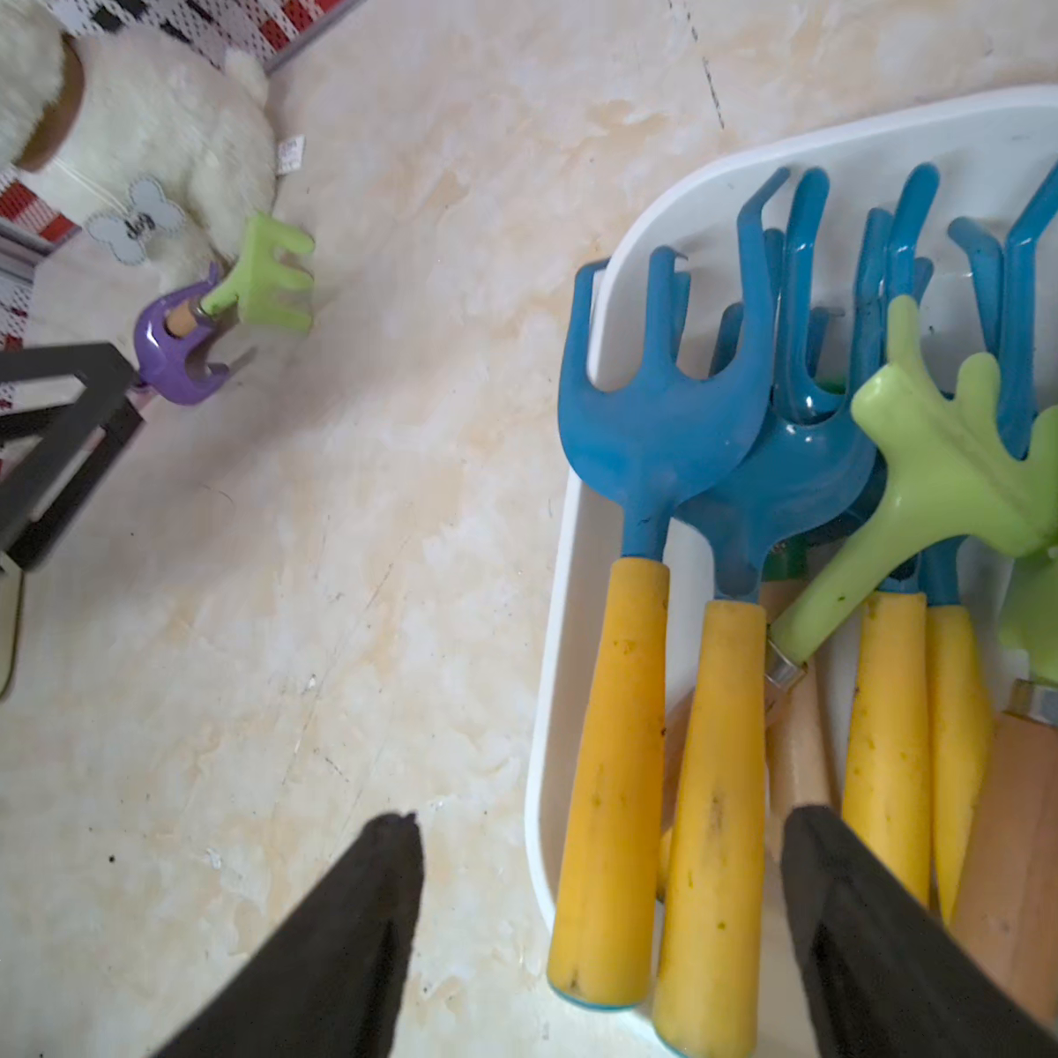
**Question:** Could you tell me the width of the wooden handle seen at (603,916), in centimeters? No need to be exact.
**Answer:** 2

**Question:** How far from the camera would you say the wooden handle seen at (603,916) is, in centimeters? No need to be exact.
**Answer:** 14

